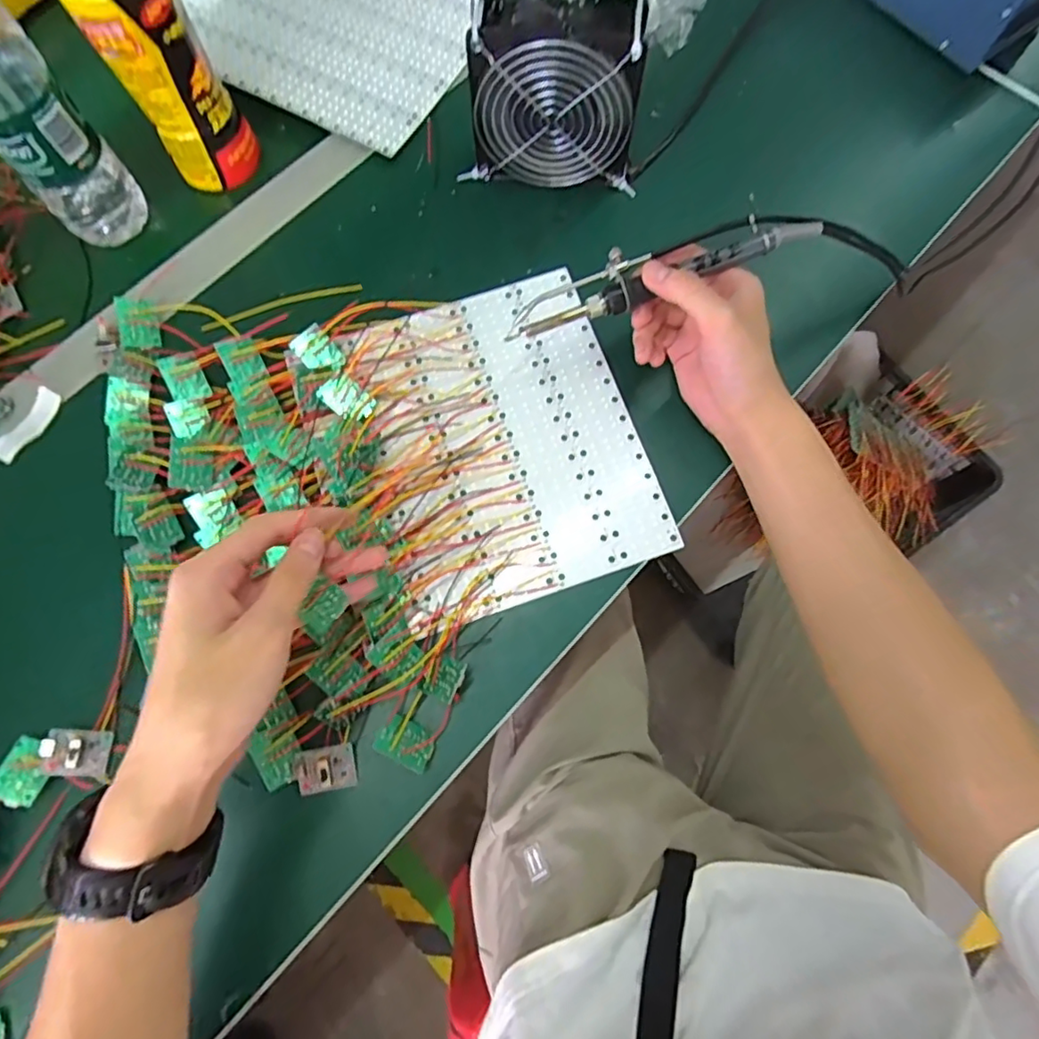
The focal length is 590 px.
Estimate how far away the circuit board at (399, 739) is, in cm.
37.4
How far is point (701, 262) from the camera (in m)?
0.39
